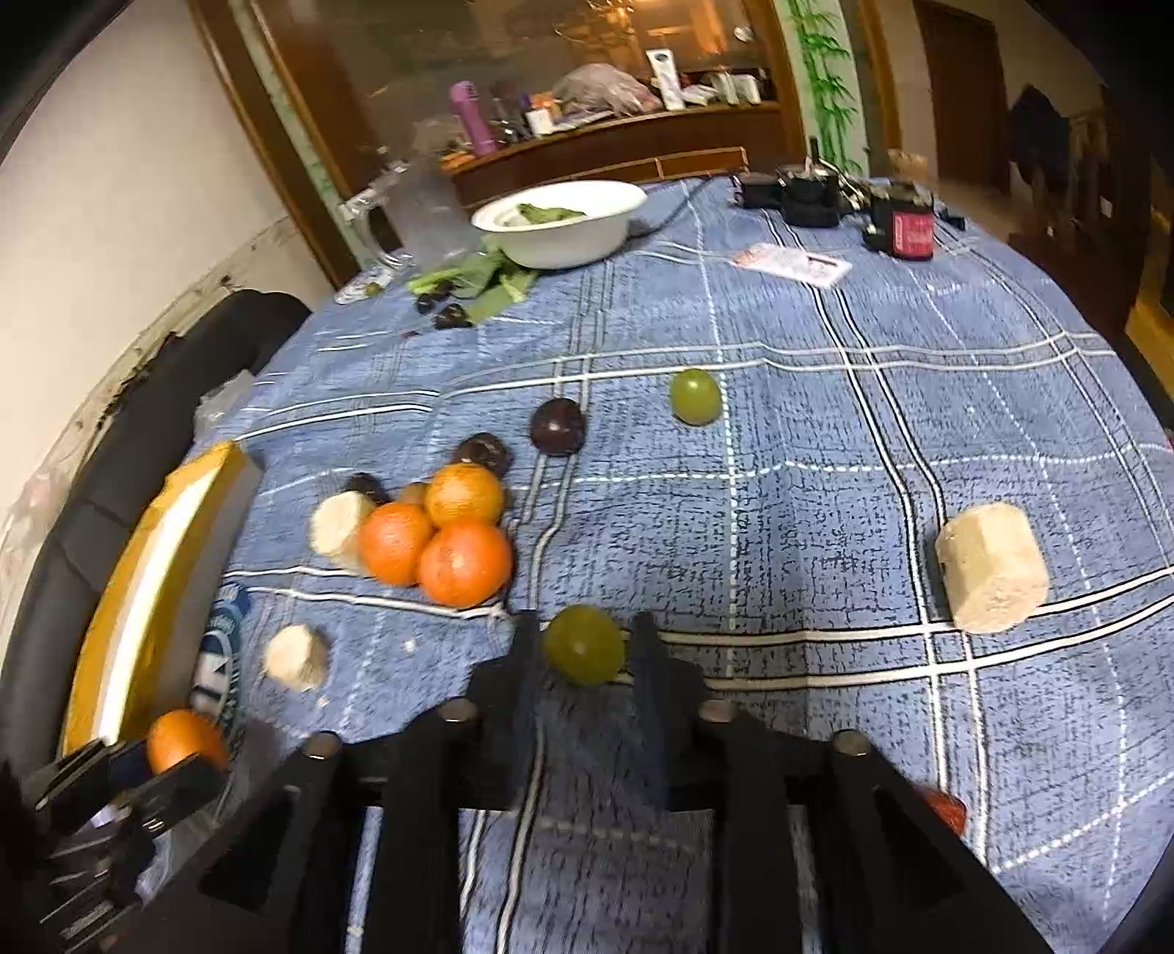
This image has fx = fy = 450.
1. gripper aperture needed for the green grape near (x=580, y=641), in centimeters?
roughly 2.6 cm
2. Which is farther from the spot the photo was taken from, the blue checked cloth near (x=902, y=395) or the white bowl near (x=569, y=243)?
The white bowl is further.
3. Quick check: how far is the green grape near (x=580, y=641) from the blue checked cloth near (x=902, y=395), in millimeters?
Looks like 185 mm.
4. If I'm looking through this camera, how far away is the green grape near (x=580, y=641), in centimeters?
Looks like 13.0 cm.
